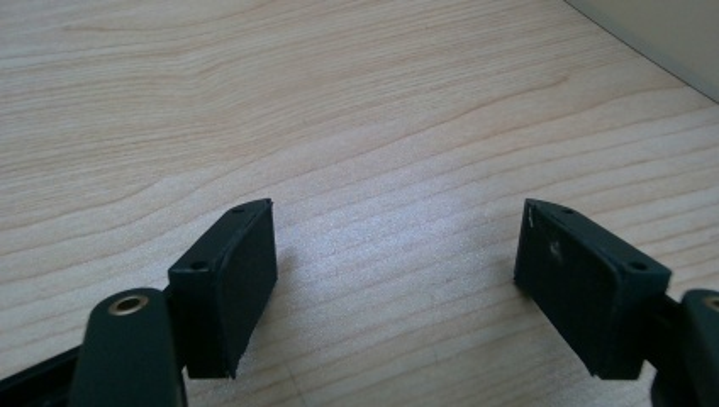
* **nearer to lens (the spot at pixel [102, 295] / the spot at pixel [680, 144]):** The spot at pixel [102, 295]
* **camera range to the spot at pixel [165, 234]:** 111 millimetres
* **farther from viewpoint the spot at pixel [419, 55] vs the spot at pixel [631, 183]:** The spot at pixel [419, 55]
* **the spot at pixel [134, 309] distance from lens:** 61 millimetres
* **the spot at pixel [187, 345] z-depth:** 66 millimetres
